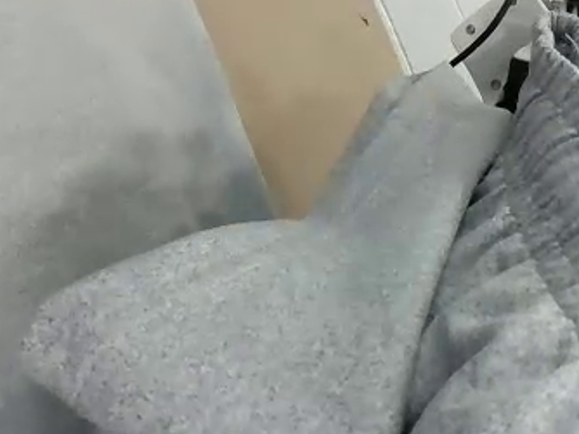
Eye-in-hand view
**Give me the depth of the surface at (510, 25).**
About 33.6 cm from the camera.

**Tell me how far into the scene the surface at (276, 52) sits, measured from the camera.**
46.5 cm, roughly.

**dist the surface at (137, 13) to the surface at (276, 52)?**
I'd say 14.9 cm.

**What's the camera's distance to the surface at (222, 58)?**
Roughly 39.9 cm.

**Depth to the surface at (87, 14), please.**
The depth is 30.2 cm.

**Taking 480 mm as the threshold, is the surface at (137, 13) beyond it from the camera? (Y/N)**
N

